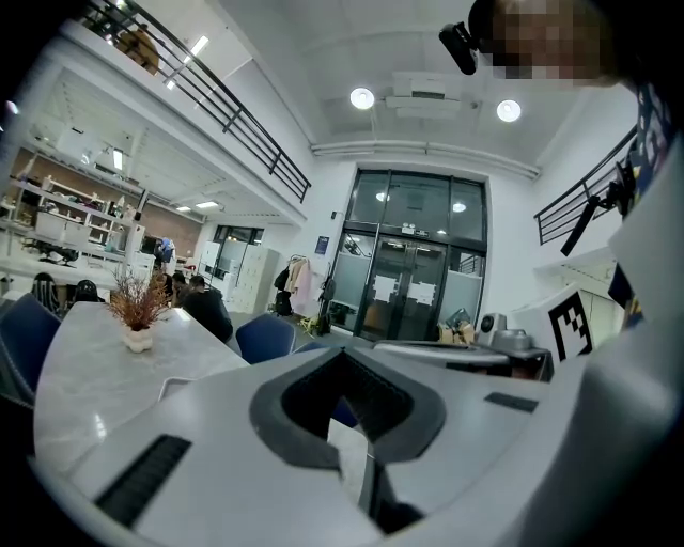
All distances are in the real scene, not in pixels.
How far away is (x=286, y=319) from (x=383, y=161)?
4.494 m

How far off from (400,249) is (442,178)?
231.5cm

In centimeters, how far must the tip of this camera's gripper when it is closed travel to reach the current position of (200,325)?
92.8

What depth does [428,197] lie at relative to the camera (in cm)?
352.2

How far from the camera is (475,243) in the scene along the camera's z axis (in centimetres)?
300.7

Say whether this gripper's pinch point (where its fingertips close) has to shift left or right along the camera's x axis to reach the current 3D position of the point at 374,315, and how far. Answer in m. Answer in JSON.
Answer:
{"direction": "right", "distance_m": 0.737}

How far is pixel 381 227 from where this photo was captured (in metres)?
3.687

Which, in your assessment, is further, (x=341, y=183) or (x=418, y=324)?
(x=341, y=183)

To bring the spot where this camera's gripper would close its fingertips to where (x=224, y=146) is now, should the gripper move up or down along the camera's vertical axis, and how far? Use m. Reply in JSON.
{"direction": "up", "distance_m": 1.867}

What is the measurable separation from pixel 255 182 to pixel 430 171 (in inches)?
158.94

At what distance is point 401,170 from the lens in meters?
3.749

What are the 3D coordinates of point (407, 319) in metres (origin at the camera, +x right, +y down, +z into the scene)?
(1.426, 1.040, 3.230)

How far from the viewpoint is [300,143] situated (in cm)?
353.3

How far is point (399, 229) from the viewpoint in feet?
11.614

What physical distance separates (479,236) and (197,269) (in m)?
8.744

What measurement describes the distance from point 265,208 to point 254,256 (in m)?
1.253

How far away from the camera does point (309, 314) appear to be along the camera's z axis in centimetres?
338.7

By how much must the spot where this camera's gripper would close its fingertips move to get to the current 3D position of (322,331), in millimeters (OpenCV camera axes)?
(-383, 1163, 3013)

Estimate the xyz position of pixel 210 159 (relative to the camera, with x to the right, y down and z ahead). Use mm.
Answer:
(-1853, -1587, 1638)

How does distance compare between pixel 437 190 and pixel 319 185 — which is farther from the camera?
pixel 319 185

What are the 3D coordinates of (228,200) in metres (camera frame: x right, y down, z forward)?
(-2.931, -1.855, 3.514)

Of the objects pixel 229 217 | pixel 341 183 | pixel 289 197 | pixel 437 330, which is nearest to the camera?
pixel 437 330

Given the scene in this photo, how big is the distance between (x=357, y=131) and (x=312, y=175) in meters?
1.833

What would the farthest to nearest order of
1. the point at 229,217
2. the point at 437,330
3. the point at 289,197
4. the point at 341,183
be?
the point at 229,217, the point at 341,183, the point at 289,197, the point at 437,330

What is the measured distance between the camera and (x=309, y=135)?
3579mm

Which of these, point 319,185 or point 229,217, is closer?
point 319,185

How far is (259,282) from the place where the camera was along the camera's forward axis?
3650 millimetres
